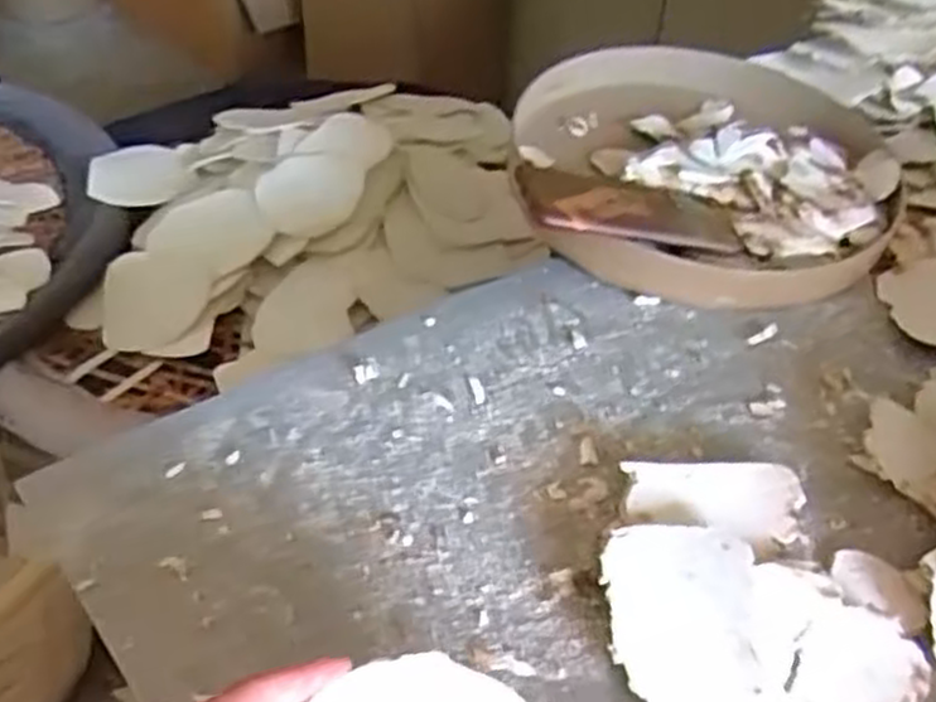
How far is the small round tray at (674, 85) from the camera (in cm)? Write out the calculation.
Edge pixels: (511, 129), (896, 225)
Real span: about 31.6 cm
Span in the image = sqrt((896 - 511)^2 + (225 - 129)^2) = 397 px
Focal length: about 960 px
Distance from the camera = focal length * real span / span in the image = 960 * 31.6 / 397 = 76.4 cm
